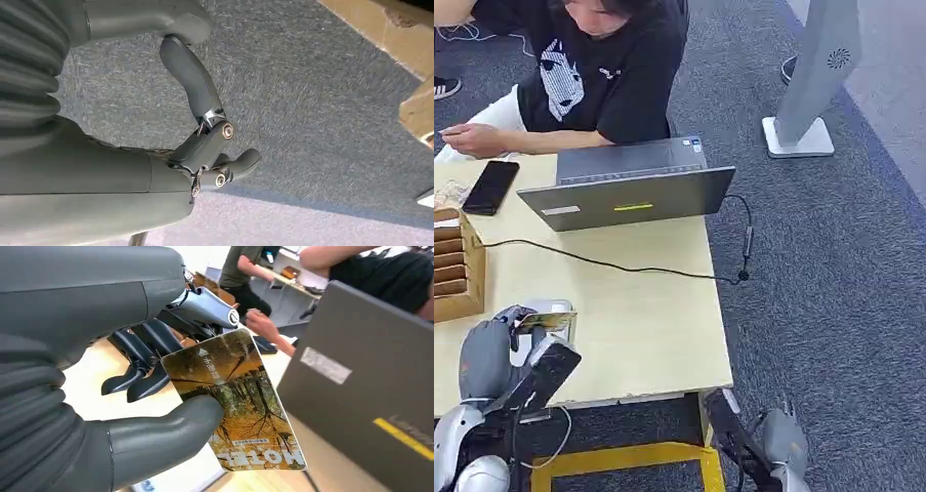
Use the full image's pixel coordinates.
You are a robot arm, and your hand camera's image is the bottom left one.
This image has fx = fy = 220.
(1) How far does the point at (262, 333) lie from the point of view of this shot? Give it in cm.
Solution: 72.1 cm
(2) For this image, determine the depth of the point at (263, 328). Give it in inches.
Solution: 28.3 in
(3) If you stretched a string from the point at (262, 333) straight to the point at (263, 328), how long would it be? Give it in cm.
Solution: 1.7 cm
